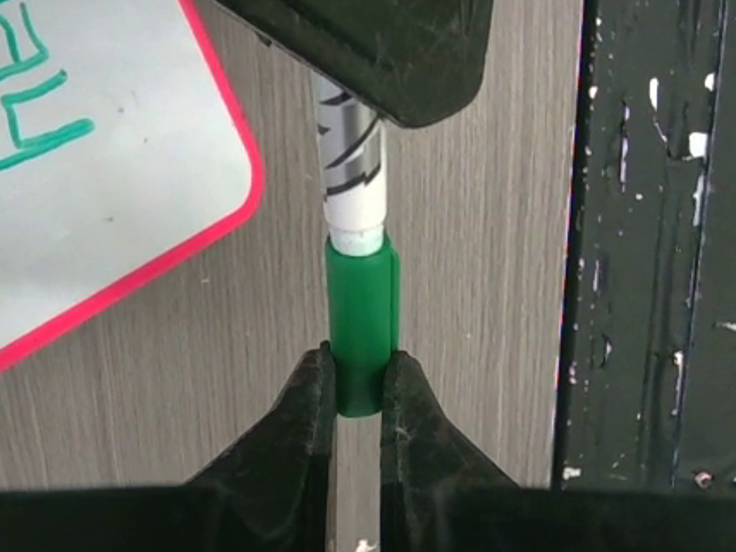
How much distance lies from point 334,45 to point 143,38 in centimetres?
22.6

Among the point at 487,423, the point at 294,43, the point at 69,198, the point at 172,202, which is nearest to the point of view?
the point at 294,43

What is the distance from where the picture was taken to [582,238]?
36.2cm

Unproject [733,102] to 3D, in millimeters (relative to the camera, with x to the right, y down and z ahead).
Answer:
(172, -82, 349)

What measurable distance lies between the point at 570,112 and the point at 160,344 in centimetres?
22.4

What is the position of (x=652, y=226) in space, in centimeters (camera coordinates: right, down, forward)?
(13.9, -2.4, 36.2)

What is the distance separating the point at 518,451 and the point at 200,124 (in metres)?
0.230

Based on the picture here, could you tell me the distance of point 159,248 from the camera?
0.275 m

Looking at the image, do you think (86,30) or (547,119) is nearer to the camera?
(86,30)

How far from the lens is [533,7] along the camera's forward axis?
33.4 centimetres

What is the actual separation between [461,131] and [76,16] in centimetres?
17.1

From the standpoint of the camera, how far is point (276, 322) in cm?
36.1

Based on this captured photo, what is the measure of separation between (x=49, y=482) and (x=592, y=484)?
0.923 feet

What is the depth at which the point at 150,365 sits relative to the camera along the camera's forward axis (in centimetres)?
36.1

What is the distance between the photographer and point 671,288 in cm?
37.1

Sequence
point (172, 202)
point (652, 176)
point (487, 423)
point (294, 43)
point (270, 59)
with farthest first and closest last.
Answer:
point (487, 423) > point (652, 176) > point (270, 59) > point (172, 202) > point (294, 43)

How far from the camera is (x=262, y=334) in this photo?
36.2 centimetres

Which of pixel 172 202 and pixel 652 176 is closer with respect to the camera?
pixel 172 202

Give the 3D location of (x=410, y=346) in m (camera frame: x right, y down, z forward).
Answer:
(0.021, 0.035, 0.370)

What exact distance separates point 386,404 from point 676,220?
0.968ft

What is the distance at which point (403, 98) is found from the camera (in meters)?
0.092

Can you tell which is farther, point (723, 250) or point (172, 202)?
point (723, 250)

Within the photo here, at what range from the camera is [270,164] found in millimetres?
342
